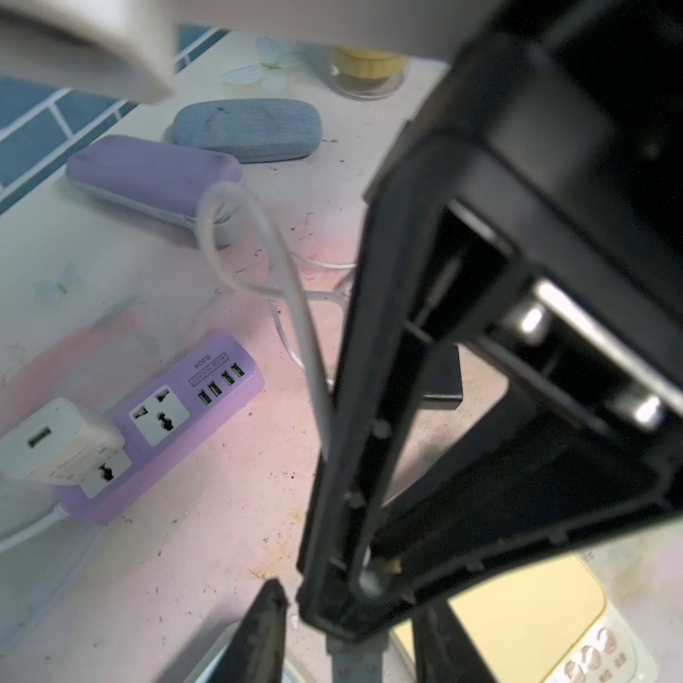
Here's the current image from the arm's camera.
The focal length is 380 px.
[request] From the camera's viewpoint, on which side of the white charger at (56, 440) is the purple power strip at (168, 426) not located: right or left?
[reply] Left.
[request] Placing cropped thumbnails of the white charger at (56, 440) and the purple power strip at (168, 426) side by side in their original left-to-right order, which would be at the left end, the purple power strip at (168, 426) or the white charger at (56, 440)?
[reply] The white charger.
